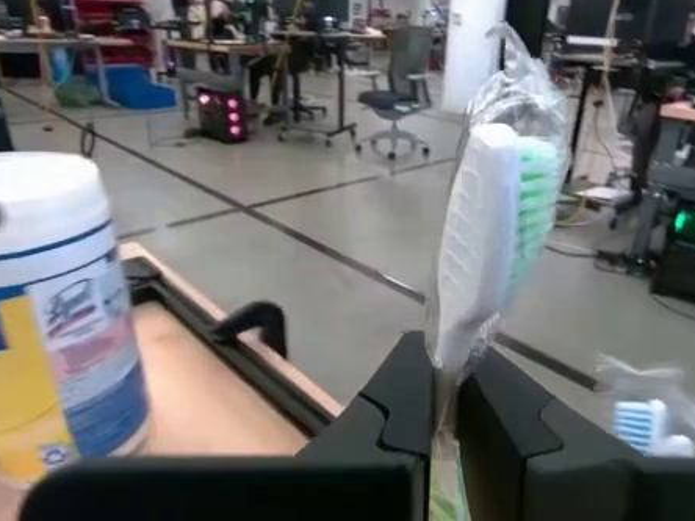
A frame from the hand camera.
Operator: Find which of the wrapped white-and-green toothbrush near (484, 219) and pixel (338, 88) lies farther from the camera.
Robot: Pixel (338, 88).
